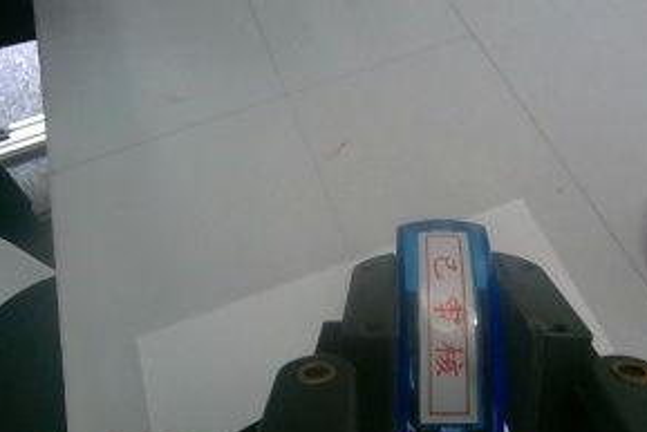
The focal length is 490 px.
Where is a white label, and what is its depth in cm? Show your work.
Pixel: (448, 312)
Edge pixels: (448, 233), (448, 424)
Size in pixels = 424 − 233 = 191 px
Physical size ≈ 3.4 cm
Distance from the camera = focal length × physical size / size in pixels = 490 × 3.4 / 191 = 8.7 cm
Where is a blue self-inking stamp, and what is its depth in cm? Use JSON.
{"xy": [451, 350], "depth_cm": 8.4}
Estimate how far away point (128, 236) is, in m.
0.19
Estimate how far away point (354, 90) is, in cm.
21.6
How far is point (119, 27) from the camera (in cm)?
24.2
